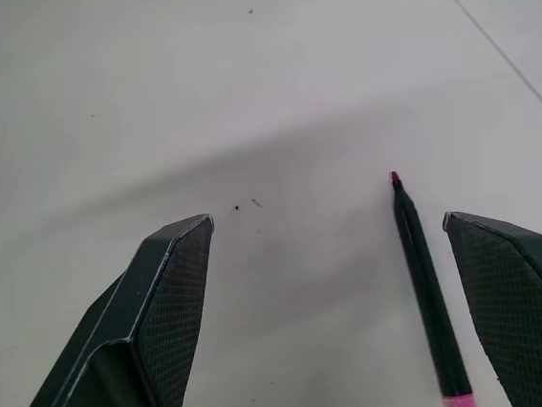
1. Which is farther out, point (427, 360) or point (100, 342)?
point (427, 360)
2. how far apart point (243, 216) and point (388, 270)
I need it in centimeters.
6.4
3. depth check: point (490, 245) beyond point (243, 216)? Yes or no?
no
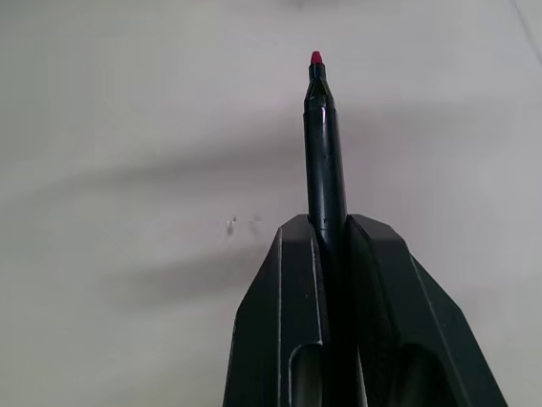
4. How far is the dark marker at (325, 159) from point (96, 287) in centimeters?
10.3
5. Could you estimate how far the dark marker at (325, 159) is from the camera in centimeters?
9.7
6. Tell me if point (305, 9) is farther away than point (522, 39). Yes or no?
no
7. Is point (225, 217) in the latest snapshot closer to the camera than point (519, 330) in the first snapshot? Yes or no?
no
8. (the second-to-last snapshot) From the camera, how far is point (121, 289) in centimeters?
6.3
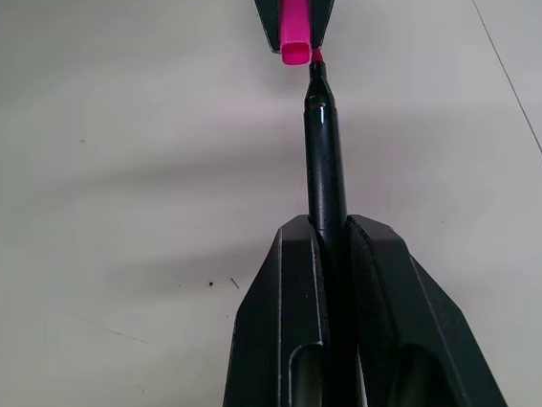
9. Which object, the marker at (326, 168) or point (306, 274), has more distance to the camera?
marker at (326, 168)
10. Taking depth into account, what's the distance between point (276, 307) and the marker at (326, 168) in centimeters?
4.4
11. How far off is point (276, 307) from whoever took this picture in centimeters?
6.2
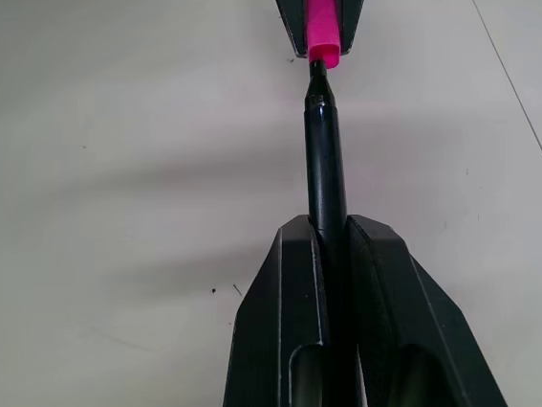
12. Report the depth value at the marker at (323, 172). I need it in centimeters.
9.4
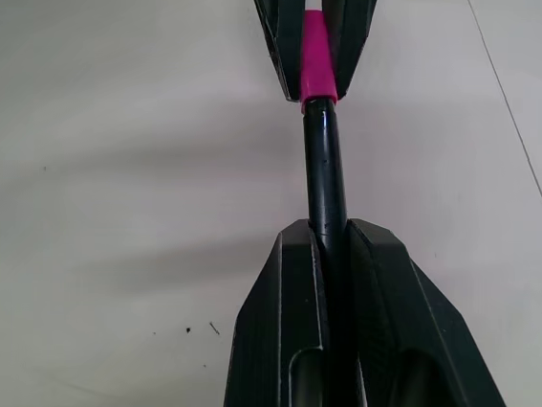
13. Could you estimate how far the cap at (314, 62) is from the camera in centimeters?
11.0
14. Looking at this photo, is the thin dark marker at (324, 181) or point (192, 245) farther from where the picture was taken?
point (192, 245)
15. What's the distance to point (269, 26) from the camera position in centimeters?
10.9
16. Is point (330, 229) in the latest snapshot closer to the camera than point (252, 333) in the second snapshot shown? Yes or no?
no
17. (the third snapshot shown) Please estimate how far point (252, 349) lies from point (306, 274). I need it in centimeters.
1.6
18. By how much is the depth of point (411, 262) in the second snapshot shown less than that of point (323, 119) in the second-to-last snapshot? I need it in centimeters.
2.9
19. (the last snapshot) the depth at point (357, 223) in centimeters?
8.7
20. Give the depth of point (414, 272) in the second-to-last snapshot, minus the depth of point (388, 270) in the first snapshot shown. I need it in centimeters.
-8.3
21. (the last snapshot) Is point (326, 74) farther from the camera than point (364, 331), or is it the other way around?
point (326, 74)
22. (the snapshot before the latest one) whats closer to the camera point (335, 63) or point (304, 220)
point (304, 220)
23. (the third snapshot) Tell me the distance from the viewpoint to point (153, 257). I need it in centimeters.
16.3
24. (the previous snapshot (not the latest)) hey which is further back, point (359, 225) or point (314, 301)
point (359, 225)
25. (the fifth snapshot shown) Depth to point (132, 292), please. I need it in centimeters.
15.1
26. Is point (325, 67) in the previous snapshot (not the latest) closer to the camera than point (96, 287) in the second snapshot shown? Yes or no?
yes
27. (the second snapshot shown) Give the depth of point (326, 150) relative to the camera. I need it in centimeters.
9.7
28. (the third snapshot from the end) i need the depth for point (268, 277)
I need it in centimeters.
7.0
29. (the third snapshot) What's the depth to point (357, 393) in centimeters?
7.6
